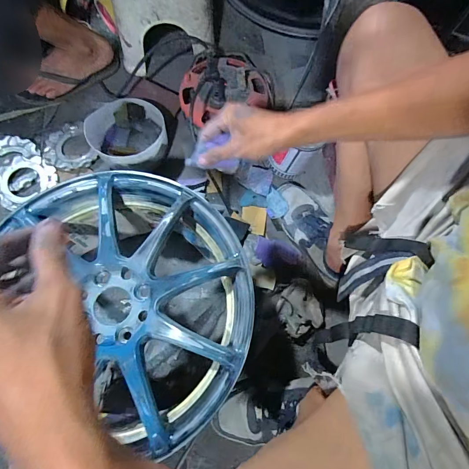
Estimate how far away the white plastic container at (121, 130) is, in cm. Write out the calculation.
Opposite edges: (83, 133), (167, 133)
Physical size: about 19.0 cm
Size in the image = 167 - 83 = 84 px
Focal length: about 320 px
Depth = focal length * physical size / size in the image = 320 * 19.0 / 84 = 72.4 cm
